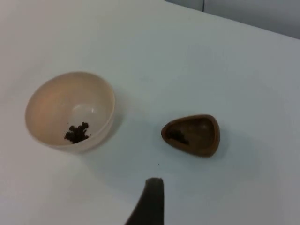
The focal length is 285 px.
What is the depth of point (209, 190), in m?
0.435
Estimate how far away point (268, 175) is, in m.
0.440
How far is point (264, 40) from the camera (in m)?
0.593
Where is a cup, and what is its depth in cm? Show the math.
Pixel: (192, 135)
Edge pixels: (161, 136), (219, 136)
Apparent size = 219 - 161 = 58 px
Real size ≈ 9.3 cm
Depth = focal length * real size / apparent size = 285 * 9.3 / 58 = 45.7 cm
